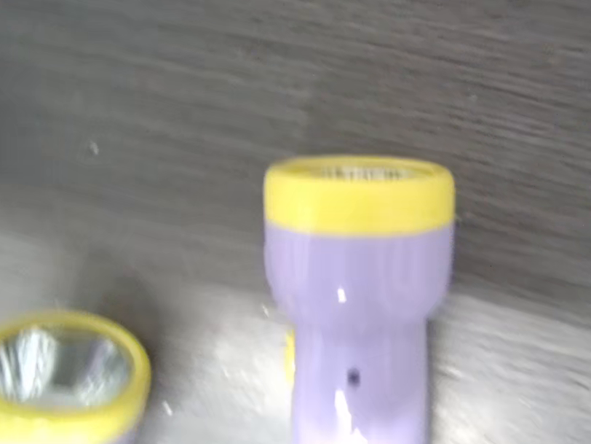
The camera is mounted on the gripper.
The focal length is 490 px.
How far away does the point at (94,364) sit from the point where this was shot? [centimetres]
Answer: 16.6 cm
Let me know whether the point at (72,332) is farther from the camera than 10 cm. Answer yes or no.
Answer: yes
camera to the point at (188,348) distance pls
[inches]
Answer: 6.9 in
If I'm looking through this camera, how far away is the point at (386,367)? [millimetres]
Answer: 108 mm
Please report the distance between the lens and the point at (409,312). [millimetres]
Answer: 102 mm
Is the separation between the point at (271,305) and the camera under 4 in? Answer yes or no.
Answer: no
